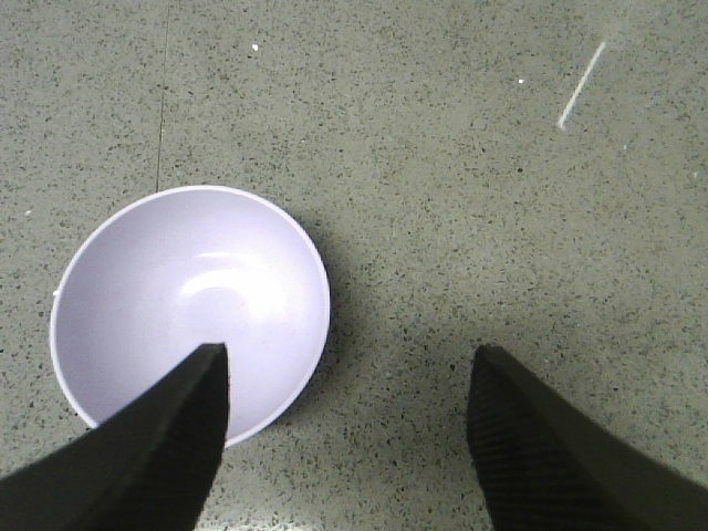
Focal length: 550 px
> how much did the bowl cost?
i can't tell what it cost from a photo.
> From the viewpoint of this shot, is the surface at (116,135) under 20 inches away?
yep
> The bowl at pixel (188,294) or the surface at (201,447), farther from camera?
the bowl at pixel (188,294)
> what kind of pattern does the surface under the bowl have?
fine dark and light speckles
> Between the surface at (424,174) and the surface at (211,493), what's closest to the camera?
the surface at (211,493)
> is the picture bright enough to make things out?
yes, it's lit well enough to see things clearly.
> Is the surface at (94,383) less than 7 inches away from where the picture was taken?
nope
